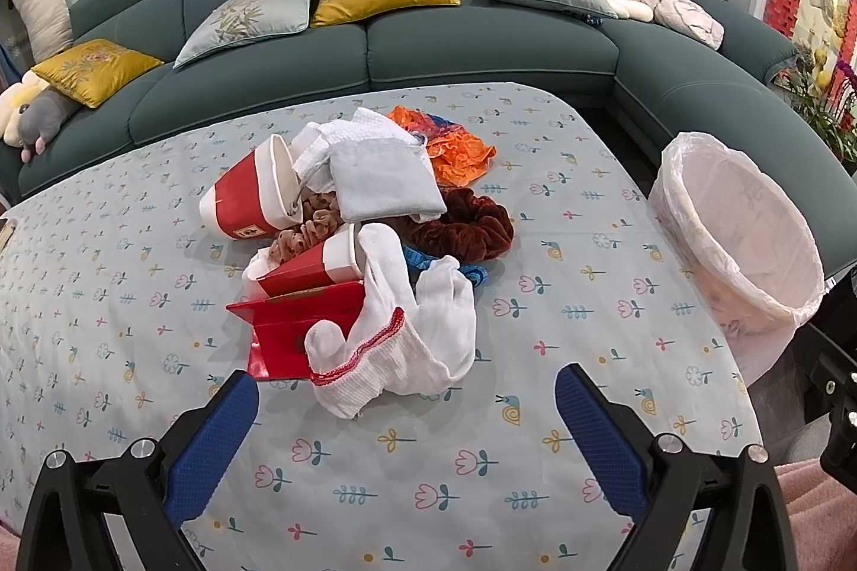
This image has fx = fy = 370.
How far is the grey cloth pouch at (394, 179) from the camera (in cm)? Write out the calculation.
Real span ≈ 7.5 cm
Edge pixels: (334, 183), (434, 178)
Span in pixels = √((434 − 334)² + (183 − 178)²) = 100 px
Depth = focal length × real span ÷ span in pixels = 370 × 7.5 ÷ 100 = 27.8 cm
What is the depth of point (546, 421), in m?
0.19
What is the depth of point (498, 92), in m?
0.45
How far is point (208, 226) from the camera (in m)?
0.28
